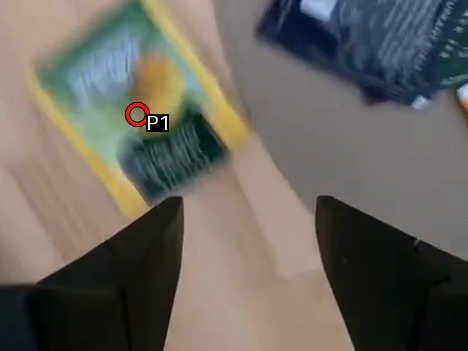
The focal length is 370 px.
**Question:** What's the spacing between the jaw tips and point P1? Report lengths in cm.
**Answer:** 6.9

